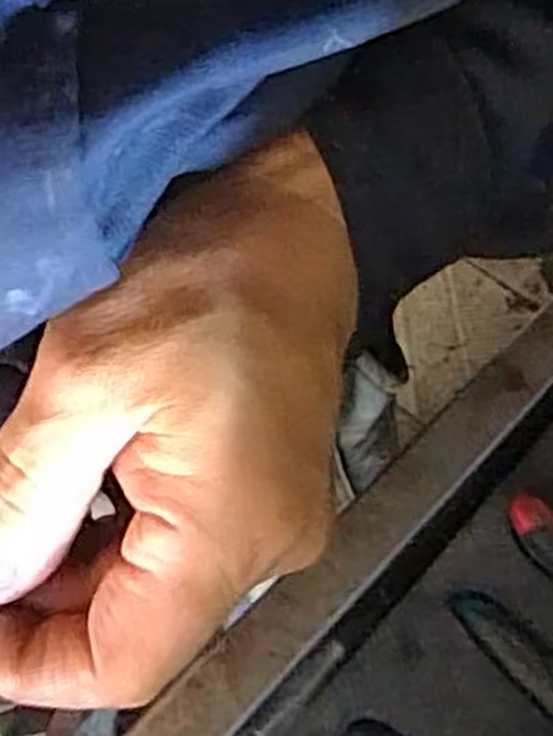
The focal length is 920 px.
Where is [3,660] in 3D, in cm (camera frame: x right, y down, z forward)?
(-6.2, 6.6, 21.8)

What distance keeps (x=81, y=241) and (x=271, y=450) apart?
62mm

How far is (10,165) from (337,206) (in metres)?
0.088

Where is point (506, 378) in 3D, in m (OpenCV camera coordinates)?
(0.090, 0.003, 0.363)

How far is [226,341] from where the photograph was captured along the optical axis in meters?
0.205

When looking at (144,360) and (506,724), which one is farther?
(506,724)

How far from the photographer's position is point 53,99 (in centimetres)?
17.7

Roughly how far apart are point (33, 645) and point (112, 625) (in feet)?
0.077

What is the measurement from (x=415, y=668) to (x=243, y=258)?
0.180 meters

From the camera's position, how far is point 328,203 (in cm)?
23.1

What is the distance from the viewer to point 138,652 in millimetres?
203

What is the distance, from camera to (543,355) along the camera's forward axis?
0.365 m

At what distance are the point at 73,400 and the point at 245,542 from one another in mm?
49

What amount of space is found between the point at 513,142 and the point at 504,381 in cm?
13.6

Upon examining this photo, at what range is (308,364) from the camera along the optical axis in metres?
0.217

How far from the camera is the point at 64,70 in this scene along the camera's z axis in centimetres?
18.0

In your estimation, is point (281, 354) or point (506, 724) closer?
point (281, 354)

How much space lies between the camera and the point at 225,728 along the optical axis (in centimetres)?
29.5

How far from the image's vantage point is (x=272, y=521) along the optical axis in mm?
204

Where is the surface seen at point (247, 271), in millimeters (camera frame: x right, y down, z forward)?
(-7, -23, 215)
